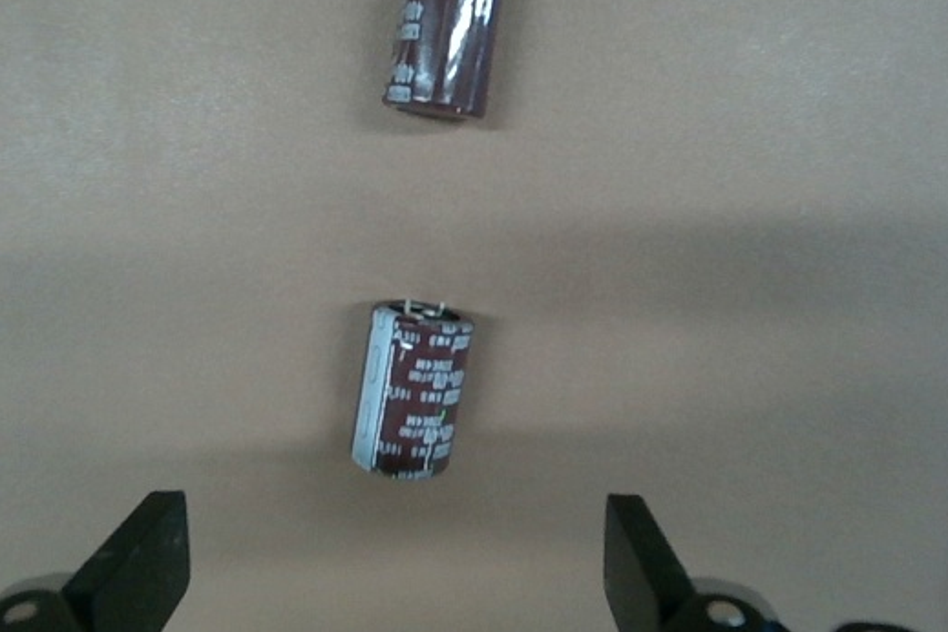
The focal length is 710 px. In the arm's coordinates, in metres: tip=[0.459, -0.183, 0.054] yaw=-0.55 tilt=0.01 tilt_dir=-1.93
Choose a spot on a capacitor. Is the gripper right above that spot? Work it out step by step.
Capacitor: pixel (421, 340)
Spot straight below the gripper: (403, 475)
Error right in the picture ≈ 0.006 m
Error up in the picture ≈ 0.039 m
Picture right, in the arm's axes = (cos(yaw), sin(yaw)) = (cos(-0.55), sin(-0.55)) = (0.853, -0.523)
Picture up, in the arm's axes = (-sin(yaw), cos(yaw)) = (0.523, 0.853)
Move = error right × picture right + error up × picture up = 0.006 × (0.853, -0.523) + 0.039 × (0.523, 0.853) = (0.026, 0.030) m
Target = tip + move = (0.459, -0.183) + (0.026, 0.030) = (0.485, -0.153) m
Distance to move = √(0.026² + 0.030²) = 0.040 m
Lined up (within 0.02 m)? 0.040 ≥ 0.02, so no
